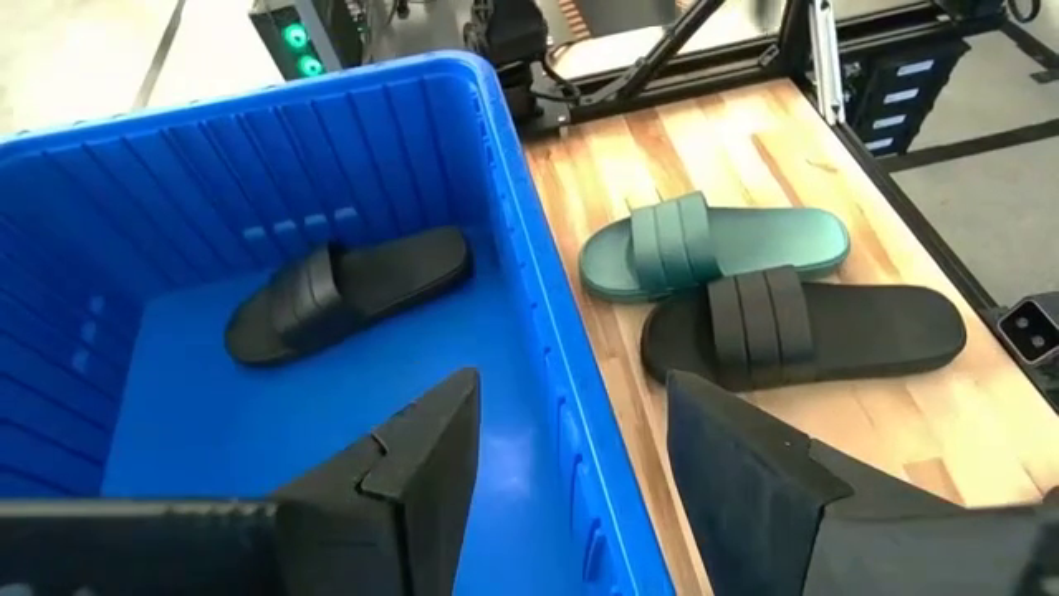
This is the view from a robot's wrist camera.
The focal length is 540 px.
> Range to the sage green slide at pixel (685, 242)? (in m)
0.490
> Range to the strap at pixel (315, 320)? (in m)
0.497
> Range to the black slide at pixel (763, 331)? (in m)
0.436
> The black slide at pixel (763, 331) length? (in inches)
10.6
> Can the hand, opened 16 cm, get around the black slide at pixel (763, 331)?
yes
